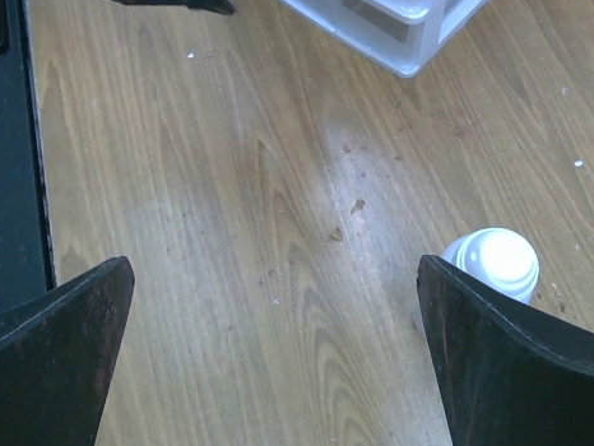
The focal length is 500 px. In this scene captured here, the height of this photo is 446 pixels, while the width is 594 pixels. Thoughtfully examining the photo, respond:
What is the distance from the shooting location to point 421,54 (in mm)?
385

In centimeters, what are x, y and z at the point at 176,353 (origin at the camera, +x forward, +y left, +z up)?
(36.1, 8.6, -9.3)

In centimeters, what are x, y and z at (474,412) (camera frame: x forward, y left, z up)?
(10.6, -3.7, -3.9)

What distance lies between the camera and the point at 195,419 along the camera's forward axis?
13.58 inches

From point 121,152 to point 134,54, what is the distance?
0.100 metres

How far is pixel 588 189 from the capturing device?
36.2 cm

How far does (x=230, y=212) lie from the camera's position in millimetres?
390

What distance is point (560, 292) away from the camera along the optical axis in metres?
0.342

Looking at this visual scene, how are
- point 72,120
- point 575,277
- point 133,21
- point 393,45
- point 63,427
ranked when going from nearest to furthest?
point 63,427
point 575,277
point 393,45
point 72,120
point 133,21

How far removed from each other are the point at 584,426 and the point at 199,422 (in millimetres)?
316

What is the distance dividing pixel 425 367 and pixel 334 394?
0.063m

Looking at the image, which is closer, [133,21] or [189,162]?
[189,162]

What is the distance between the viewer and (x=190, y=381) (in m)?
0.353

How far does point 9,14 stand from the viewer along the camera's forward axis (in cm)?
48.4

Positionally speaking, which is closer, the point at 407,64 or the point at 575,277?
the point at 575,277

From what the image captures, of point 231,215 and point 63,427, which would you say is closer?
point 63,427

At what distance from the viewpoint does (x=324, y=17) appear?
426mm

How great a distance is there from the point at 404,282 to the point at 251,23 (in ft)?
0.873

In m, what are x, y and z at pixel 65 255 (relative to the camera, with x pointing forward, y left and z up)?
(0.395, 0.184, -0.026)

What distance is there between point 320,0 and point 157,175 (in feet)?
0.652

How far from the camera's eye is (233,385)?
0.349m

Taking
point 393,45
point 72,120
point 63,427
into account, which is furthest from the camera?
point 72,120

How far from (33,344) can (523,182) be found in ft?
1.163
